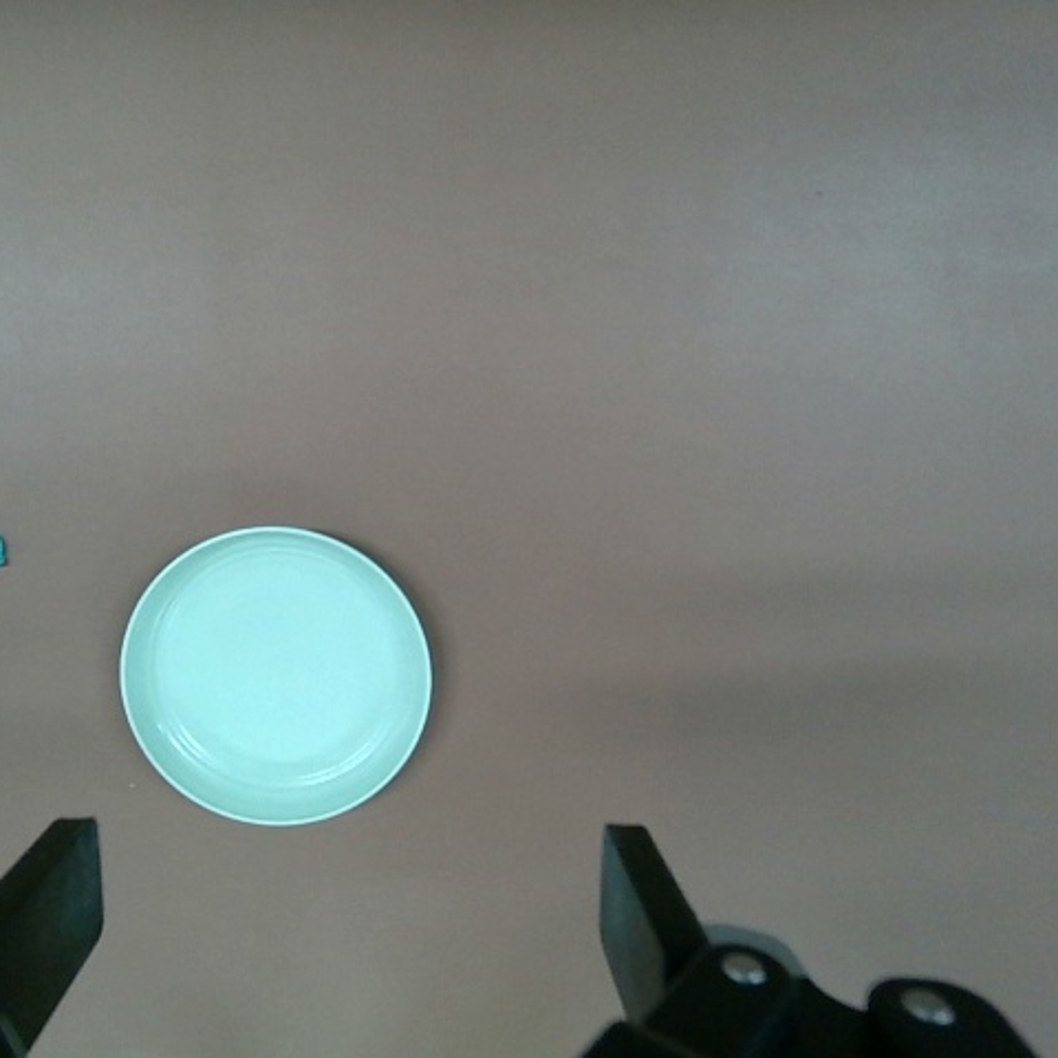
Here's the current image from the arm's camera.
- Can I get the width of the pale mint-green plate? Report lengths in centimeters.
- 19.9 cm
